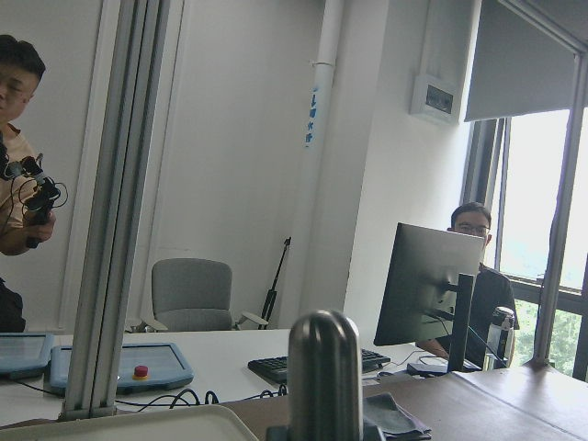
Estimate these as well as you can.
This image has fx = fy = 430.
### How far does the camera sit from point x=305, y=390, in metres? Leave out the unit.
0.1

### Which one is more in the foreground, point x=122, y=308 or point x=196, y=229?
point x=122, y=308

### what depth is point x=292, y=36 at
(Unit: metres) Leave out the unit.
3.0

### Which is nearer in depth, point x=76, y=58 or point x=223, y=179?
point x=76, y=58

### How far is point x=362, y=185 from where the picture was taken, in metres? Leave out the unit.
2.5

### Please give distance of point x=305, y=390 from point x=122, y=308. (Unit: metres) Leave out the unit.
0.5

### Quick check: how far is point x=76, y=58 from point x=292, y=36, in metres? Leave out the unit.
1.4

